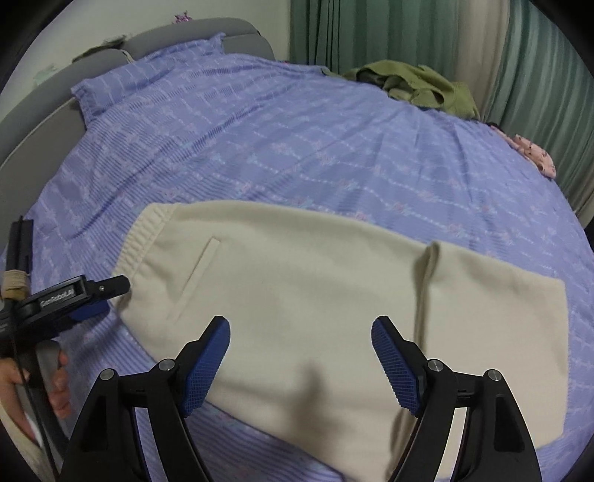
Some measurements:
does the spot at pixel (387, 304) sit closer to the lens than the lilac sheet @ (297, 141) does
=> Yes
Compare the depth of the crumpled olive-green garment @ (415, 86) and the gathered elastic waistband @ (145, 237); which is closer to the camera?
=> The gathered elastic waistband
Depth of the slit pocket @ (198, 267) from the viewer? Roughly is fine.
=> 0.22 metres
does the spot at pixel (266, 126) exceed 0.8 metres in distance from the camera
=> No
Give the depth of the spot at pixel (198, 98) relative to the camera. Roughly is fine.
=> 0.42 metres
